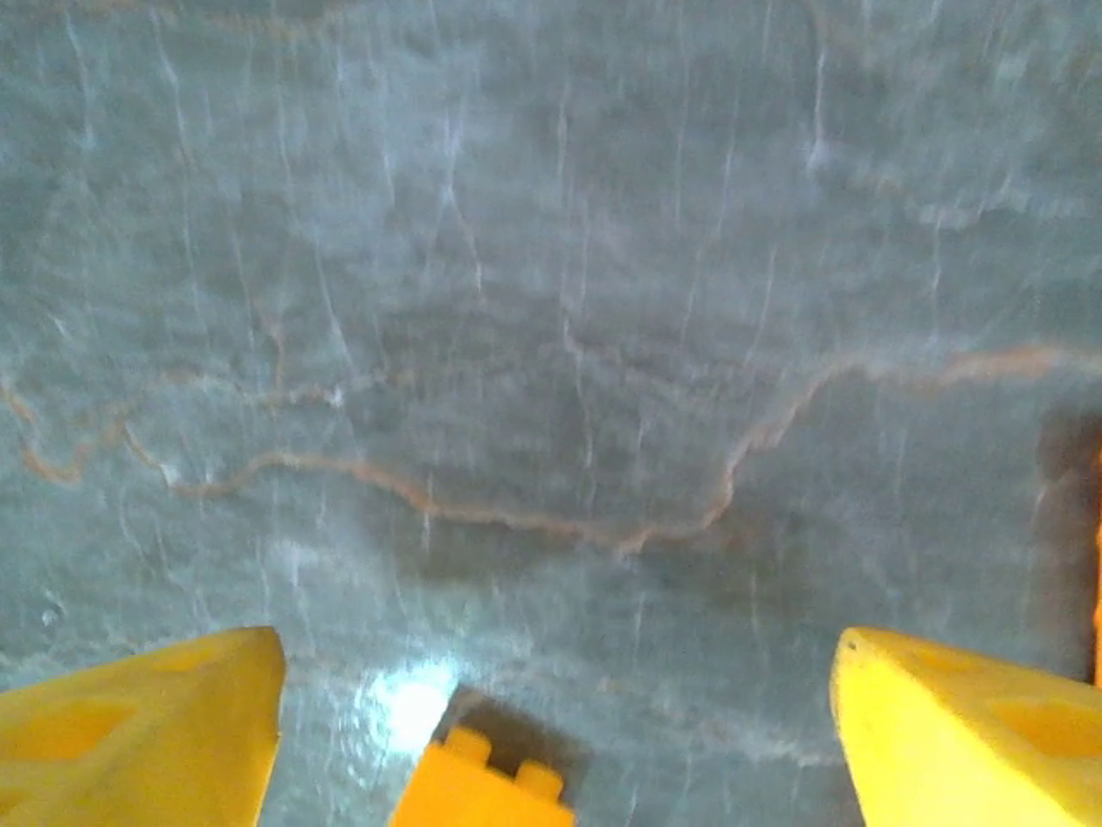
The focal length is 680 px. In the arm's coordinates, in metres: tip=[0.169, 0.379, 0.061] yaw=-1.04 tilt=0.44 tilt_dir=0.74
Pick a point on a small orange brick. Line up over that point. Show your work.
Small orange brick: at (469, 788)
Where the gripper would land: (581, 575)
Offset right in the image ≈ -0.021 m
Offset up in the image ≈ -0.038 m
Image right, in the arm's axes = (cos(yaw), sin(yaw)) = (cos(-1.04), sin(-1.04)) = (0.506, -0.862)
Image up, in the arm's axes = (-sin(yaw), cos(yaw)) = (0.862, 0.506)
Move = offset right * image right + offset up * image up = -0.021 * (0.506, -0.862) + (-0.038) * (0.862, 0.506) = (-0.043, -0.001) m
New position = tip + move = (0.169, 0.379) + (-0.043, -0.001) = (0.126, 0.378) m
Distance to move = sqrt((-0.043)^2 + (-0.001)^2) = 0.043 m
Lined up before moving (within 0.02 m)? 0.043 >= 0.02, so no
